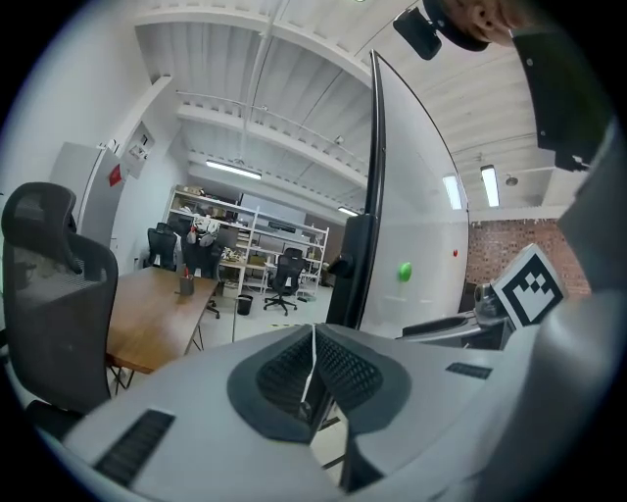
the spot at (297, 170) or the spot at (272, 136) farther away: the spot at (297, 170)
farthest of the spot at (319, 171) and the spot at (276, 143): the spot at (319, 171)
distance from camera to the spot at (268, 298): 314 cm
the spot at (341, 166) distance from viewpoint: 298 cm
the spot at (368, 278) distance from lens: 17 cm
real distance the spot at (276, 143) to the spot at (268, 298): 321 cm
